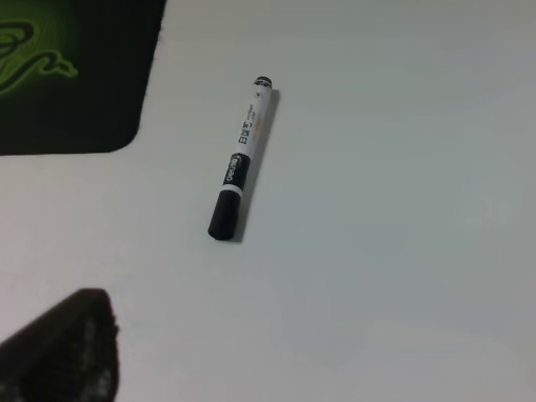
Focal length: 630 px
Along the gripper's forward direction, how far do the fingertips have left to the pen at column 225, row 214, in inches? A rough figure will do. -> ~11 inches.
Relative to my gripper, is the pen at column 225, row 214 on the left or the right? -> Left.
